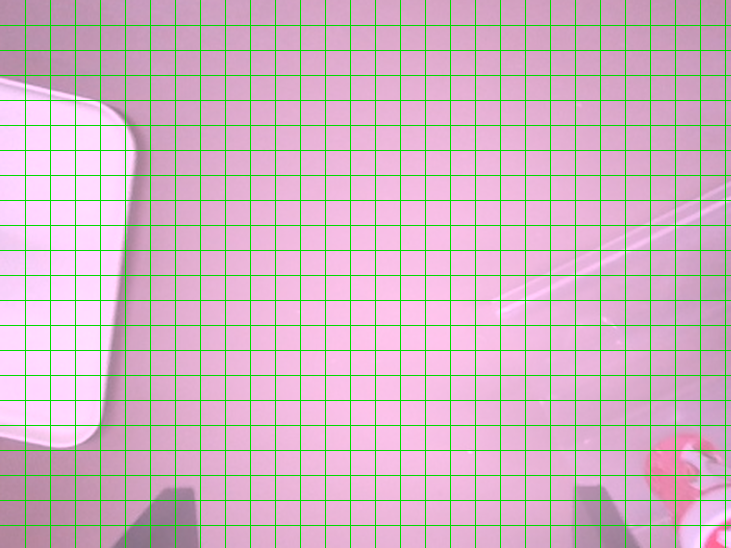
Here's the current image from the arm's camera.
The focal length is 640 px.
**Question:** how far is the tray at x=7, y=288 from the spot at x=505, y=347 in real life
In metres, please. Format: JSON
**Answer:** {"answer_m": 0.372}

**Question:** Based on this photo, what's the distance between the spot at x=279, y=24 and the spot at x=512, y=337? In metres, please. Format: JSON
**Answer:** {"answer_m": 0.278}

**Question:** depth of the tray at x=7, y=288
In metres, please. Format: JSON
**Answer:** {"answer_m": 0.495}

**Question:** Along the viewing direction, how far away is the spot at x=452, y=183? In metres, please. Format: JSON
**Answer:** {"answer_m": 0.453}

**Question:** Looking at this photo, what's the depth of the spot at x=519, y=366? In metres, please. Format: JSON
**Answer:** {"answer_m": 0.483}

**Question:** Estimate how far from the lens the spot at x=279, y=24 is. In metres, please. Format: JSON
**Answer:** {"answer_m": 0.435}

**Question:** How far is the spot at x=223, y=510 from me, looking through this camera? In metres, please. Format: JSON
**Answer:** {"answer_m": 0.533}

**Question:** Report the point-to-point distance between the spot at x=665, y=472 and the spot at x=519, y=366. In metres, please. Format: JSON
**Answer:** {"answer_m": 0.138}

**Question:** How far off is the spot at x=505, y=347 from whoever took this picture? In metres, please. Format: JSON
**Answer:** {"answer_m": 0.480}

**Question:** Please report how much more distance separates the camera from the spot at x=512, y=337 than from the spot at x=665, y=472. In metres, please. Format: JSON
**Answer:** {"answer_m": 0.106}

